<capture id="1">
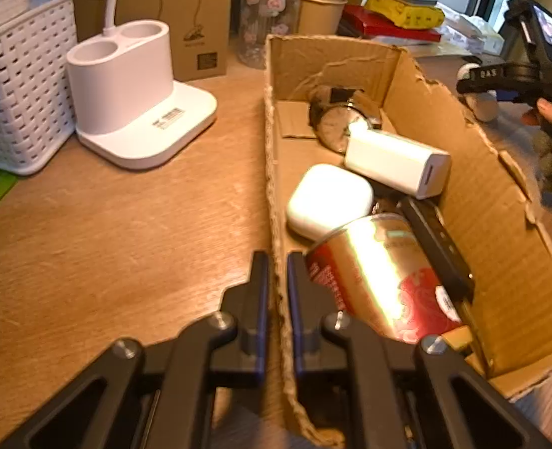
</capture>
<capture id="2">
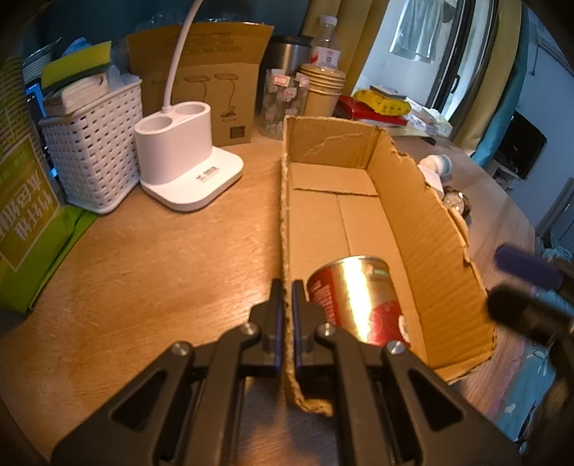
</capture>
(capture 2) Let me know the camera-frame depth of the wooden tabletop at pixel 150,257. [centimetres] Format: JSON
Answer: {"result_cm": 15.8}
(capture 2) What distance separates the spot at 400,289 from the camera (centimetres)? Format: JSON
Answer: {"result_cm": 16.9}
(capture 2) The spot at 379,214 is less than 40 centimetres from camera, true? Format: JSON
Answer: {"result": true}
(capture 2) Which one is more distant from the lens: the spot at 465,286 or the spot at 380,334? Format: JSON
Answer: {"result": "spot at 465,286"}
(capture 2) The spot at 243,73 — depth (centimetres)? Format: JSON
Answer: {"result_cm": 21.6}
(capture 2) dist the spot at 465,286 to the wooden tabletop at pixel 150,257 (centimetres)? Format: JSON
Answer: {"result_cm": 24.2}
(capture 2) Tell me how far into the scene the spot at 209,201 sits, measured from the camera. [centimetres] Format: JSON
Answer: {"result_cm": 20.5}
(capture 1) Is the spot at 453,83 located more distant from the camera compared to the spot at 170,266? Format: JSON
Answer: {"result": true}
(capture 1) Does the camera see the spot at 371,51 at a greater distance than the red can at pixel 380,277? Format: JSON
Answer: {"result": true}
